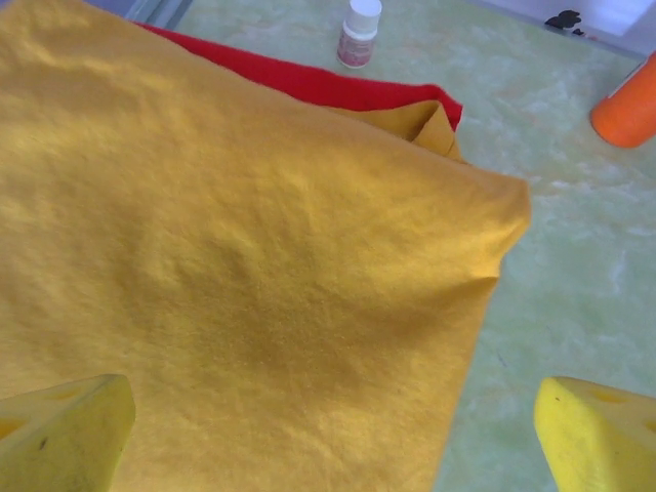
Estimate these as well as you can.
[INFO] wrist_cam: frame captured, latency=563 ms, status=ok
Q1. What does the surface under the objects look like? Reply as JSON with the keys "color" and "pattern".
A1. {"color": "pale green", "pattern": "marbled"}

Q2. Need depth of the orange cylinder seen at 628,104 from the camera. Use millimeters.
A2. The orange cylinder seen at 628,104 sits about 327 mm away.

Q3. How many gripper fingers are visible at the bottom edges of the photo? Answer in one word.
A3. Two

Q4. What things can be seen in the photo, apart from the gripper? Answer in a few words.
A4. Yellow cloth, red cloth, small bottle, orange cylindrical object

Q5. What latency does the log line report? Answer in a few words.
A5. 563 ms

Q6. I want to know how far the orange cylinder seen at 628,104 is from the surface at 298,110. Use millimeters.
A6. Around 307 mm.

